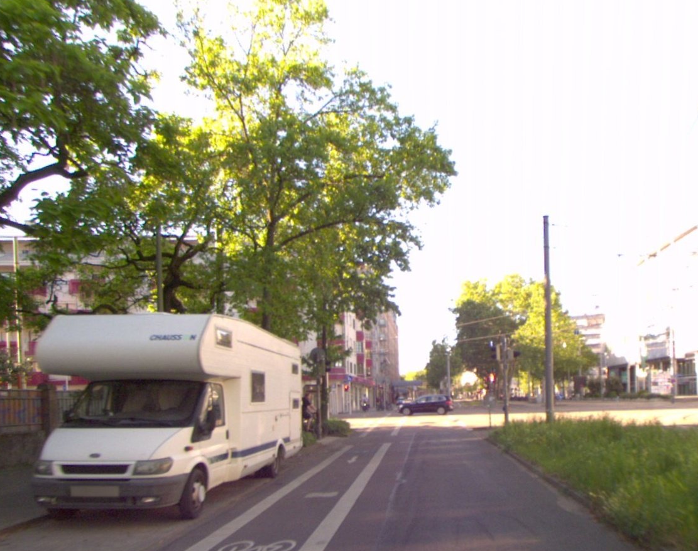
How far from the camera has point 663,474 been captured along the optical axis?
6.40 metres

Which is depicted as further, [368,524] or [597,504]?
[368,524]

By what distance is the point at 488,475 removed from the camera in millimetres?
10756

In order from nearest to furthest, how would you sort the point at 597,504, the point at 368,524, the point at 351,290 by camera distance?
the point at 597,504 < the point at 368,524 < the point at 351,290

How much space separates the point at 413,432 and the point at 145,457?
62.5 feet

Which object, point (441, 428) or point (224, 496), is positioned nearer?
point (224, 496)

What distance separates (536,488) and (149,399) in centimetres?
649

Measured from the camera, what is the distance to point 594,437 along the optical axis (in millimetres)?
11158

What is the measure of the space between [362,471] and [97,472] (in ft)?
21.9

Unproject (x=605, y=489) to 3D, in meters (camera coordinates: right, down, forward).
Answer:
(3.07, 2.50, 6.16)

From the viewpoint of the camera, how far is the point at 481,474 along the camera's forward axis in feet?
35.8

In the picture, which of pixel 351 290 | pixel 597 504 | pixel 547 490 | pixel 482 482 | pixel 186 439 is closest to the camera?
pixel 597 504

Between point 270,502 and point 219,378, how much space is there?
2.37 m

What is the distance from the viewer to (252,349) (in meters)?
9.91

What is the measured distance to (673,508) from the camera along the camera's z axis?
5.18 meters

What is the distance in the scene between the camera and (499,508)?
24.8 feet

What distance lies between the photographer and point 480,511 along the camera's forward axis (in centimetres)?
742

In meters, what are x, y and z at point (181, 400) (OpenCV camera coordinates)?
(-2.59, 1.97, 9.19)

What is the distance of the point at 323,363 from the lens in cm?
2171

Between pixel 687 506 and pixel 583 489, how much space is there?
93.9 inches

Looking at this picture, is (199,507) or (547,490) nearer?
(199,507)

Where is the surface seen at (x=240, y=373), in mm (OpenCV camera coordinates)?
(-1660, 1567, 9208)

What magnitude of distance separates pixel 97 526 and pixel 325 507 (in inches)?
124
